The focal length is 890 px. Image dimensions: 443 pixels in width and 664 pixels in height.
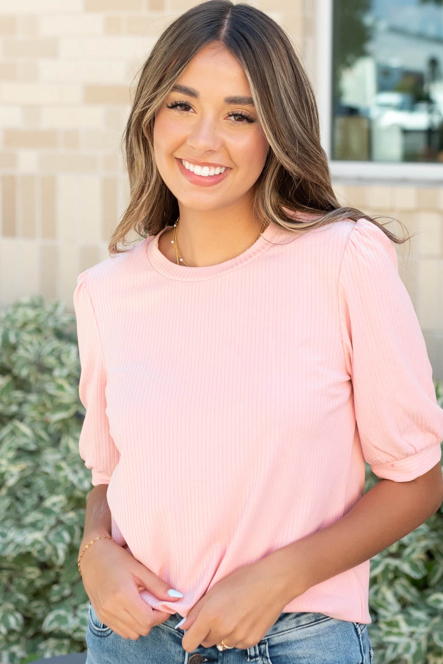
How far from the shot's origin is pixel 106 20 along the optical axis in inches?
154

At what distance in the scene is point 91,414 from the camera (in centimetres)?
172

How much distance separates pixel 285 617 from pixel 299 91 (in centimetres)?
89

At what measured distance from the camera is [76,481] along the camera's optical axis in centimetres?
305

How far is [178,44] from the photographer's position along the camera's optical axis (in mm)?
1564

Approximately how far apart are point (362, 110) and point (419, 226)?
66cm

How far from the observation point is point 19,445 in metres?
3.33

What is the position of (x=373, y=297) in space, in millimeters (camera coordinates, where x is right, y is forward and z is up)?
(236, 1378, 53)

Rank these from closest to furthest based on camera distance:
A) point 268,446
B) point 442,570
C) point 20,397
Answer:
1. point 268,446
2. point 442,570
3. point 20,397

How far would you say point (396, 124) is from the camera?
3.93 metres

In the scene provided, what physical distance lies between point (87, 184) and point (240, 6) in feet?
8.40

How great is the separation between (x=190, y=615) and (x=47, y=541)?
1676 millimetres

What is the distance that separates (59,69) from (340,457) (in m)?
3.05

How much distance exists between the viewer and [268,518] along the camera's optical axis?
4.59 ft

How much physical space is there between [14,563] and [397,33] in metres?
2.69

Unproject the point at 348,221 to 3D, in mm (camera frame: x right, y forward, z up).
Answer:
(214, 1504, 186)

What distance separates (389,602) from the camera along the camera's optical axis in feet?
9.24

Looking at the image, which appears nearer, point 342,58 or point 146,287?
point 146,287

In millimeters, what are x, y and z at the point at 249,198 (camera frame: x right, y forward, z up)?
(52, 1652, 247)

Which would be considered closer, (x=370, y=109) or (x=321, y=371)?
(x=321, y=371)

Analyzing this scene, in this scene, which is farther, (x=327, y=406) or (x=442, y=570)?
(x=442, y=570)

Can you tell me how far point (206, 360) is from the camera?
148 cm

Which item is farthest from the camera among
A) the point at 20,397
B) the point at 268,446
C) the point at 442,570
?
the point at 20,397
